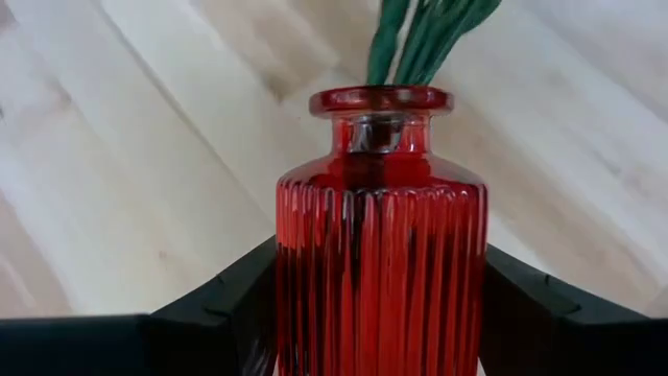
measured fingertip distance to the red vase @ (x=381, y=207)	0.046 metres
